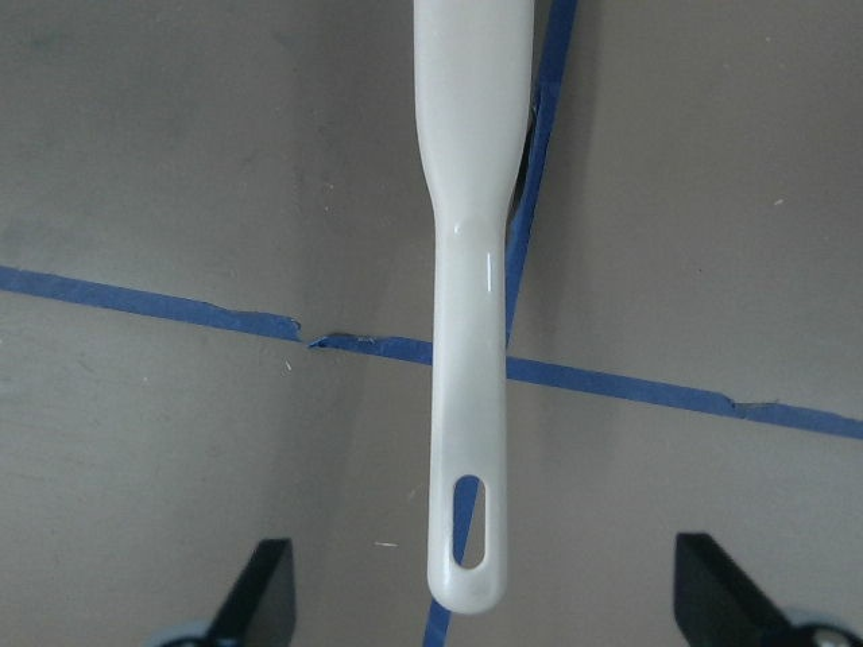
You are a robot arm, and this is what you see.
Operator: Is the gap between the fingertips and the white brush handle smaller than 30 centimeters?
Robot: yes
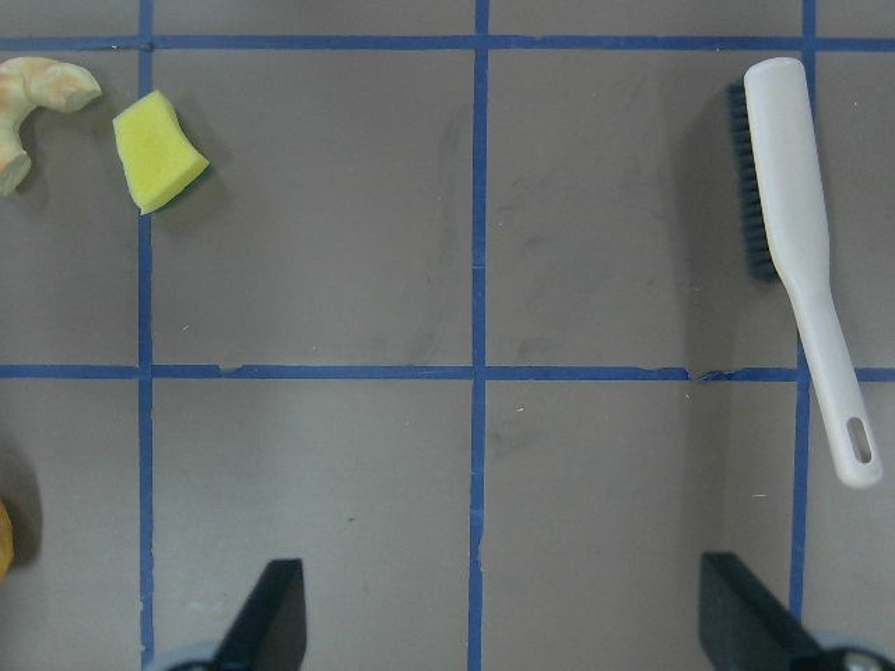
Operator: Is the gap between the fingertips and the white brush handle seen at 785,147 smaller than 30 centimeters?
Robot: no
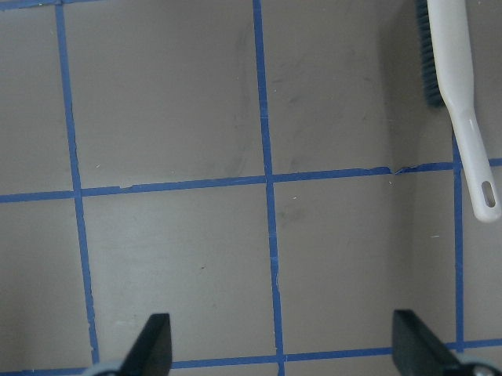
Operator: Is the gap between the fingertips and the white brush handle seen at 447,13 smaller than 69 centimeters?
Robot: yes
